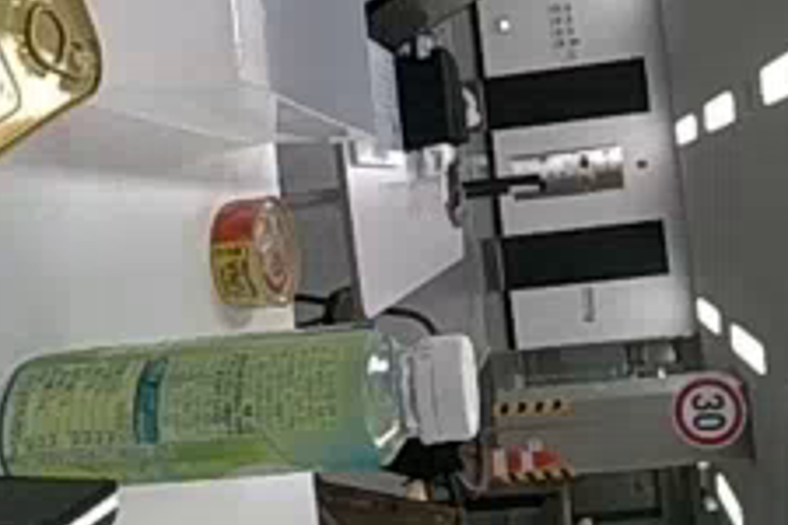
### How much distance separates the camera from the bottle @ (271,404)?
0.275 meters

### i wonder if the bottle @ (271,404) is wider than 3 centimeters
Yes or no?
yes

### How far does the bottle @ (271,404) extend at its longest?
0.182 meters

